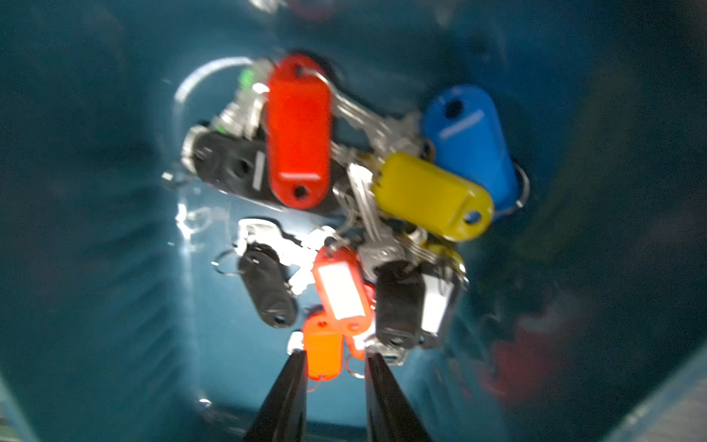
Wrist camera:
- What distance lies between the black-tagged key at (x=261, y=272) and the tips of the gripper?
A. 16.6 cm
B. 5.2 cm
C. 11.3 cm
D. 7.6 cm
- B.
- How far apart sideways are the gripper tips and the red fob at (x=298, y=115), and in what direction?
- 1.5 cm left
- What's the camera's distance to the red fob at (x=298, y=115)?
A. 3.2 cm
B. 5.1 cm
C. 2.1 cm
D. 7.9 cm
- D.
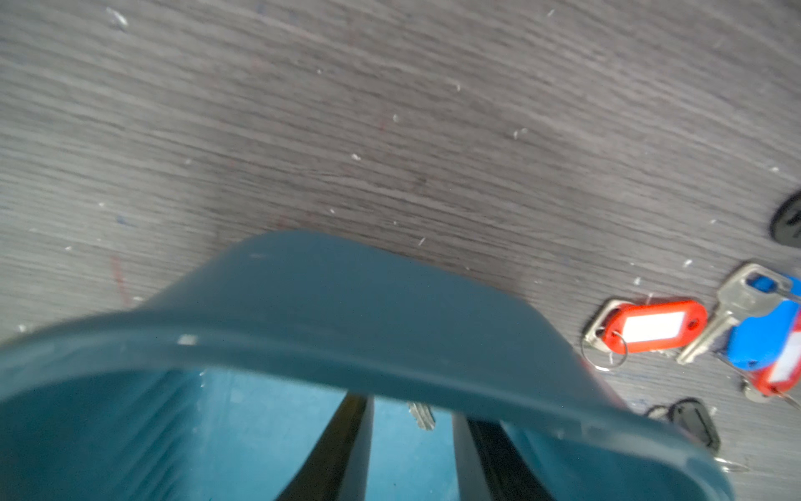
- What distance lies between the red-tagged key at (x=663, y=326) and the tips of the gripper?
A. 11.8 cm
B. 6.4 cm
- A.
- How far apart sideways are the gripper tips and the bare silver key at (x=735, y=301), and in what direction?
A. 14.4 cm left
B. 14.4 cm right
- B.
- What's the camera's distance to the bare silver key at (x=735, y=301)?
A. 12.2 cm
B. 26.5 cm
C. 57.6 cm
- A.
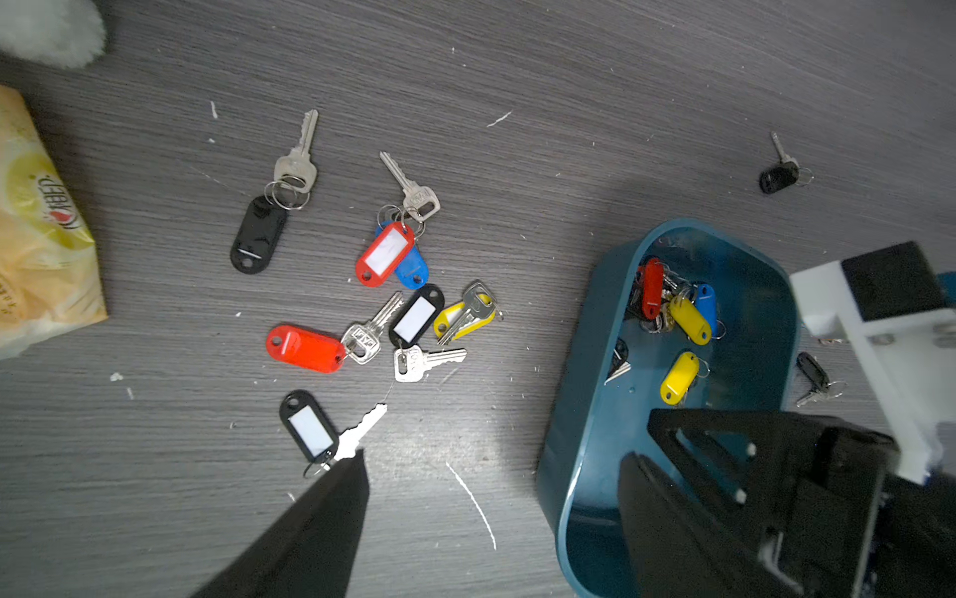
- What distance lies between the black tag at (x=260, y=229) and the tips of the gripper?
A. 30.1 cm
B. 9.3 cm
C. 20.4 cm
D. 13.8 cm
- C.
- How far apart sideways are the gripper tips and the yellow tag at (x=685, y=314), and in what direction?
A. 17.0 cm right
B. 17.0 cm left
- A.
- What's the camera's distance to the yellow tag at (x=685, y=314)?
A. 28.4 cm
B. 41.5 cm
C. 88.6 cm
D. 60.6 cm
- A.
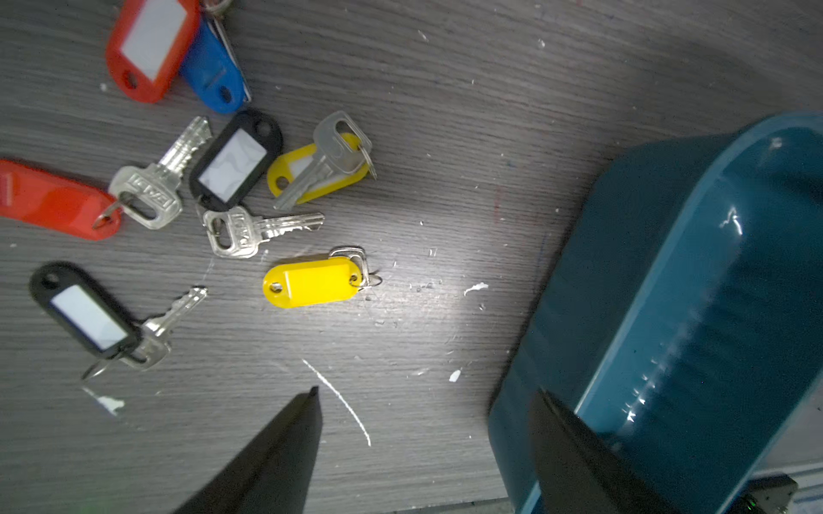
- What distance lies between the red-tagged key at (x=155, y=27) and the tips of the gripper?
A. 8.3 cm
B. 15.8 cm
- B.
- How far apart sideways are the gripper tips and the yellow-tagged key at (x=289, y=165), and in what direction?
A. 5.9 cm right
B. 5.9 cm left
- B.
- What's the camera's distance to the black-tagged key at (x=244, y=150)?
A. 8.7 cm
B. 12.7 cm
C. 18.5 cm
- B.
